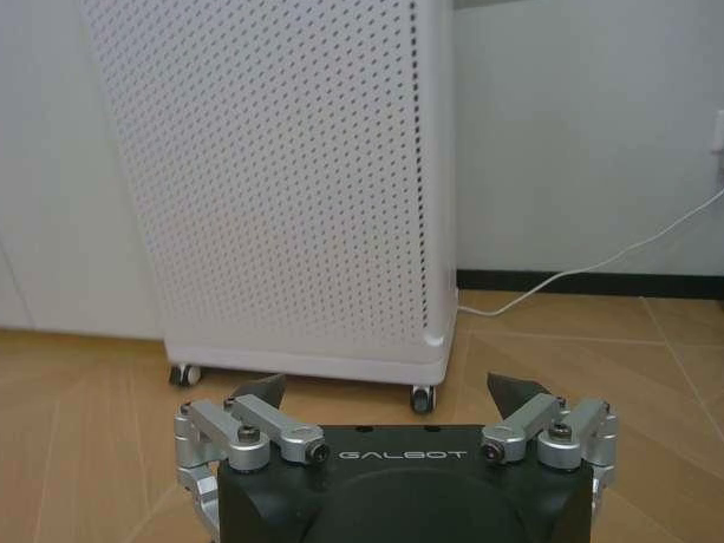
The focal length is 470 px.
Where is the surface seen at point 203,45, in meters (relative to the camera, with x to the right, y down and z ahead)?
(-0.229, -0.327, 0.675)

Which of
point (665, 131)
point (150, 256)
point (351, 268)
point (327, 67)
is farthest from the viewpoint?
point (665, 131)

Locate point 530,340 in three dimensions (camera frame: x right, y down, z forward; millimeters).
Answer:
(361, 148, 990)

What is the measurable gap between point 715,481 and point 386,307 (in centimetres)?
51.2

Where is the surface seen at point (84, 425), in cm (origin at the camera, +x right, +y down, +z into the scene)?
(-50.5, 28.1, 84.0)

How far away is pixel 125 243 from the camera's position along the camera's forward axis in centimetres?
90.5

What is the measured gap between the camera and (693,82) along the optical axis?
3.100 feet

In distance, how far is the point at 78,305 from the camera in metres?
1.014

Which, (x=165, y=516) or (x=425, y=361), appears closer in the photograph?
(x=165, y=516)

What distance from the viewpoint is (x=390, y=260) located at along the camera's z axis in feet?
2.372

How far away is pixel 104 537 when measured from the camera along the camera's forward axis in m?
0.617

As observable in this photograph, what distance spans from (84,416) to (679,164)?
1.320 meters

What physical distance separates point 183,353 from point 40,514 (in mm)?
333

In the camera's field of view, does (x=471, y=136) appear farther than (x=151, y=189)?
Yes

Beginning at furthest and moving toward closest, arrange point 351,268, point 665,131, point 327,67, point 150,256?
point 665,131 > point 150,256 > point 351,268 > point 327,67

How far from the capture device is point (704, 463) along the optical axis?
2.136 ft

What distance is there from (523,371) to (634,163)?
54.2 centimetres

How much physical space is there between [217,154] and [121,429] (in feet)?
1.686

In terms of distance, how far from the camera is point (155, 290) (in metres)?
0.876

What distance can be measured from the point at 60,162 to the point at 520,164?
3.177 feet

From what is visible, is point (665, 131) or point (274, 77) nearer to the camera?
point (274, 77)

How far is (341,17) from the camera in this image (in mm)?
612

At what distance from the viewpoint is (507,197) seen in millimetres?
1138
